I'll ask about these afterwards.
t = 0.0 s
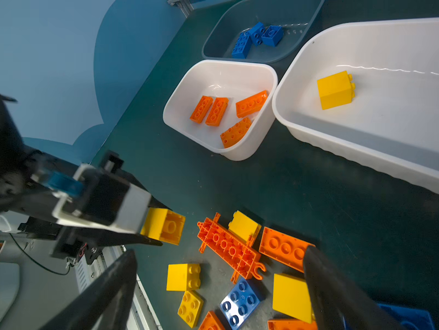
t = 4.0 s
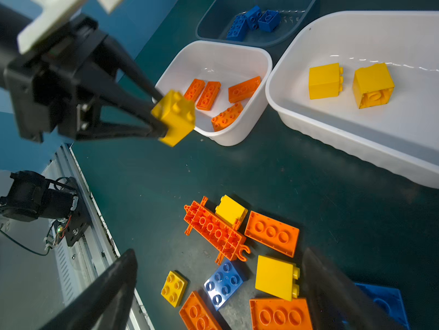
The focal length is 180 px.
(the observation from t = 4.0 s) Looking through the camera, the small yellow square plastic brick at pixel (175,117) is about 0.161 meters away.
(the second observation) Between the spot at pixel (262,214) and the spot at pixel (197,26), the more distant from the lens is the spot at pixel (197,26).
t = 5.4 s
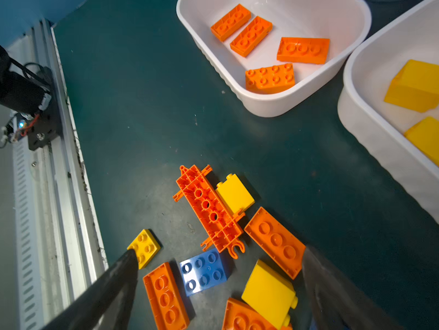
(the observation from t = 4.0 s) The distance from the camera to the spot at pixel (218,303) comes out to 0.246 meters.
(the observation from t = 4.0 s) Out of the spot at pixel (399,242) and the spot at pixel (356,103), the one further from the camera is the spot at pixel (356,103).
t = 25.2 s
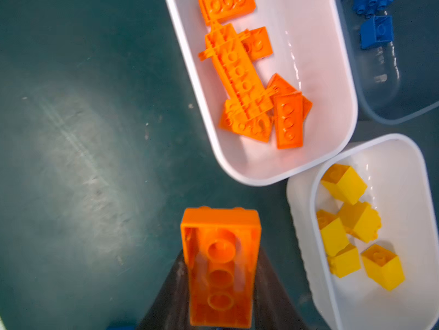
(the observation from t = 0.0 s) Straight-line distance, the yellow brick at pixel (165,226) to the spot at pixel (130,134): 0.495 meters.
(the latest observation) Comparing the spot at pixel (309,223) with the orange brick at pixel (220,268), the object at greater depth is the spot at pixel (309,223).
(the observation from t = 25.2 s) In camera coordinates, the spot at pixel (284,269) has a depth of 0.276 meters.
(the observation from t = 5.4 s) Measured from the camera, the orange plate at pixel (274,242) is 0.205 meters away.
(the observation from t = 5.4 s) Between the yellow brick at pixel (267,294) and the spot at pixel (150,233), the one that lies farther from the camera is the spot at pixel (150,233).
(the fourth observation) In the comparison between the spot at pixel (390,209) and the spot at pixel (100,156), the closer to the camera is the spot at pixel (100,156).
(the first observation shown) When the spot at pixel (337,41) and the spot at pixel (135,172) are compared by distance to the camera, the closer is the spot at pixel (337,41).
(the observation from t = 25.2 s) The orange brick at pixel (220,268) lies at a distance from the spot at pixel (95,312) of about 0.237 meters.
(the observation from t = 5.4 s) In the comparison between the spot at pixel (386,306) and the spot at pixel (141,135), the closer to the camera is the spot at pixel (386,306).
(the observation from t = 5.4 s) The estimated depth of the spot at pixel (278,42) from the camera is 0.277 meters.
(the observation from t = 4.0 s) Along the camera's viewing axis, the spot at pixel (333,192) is 0.240 meters out.
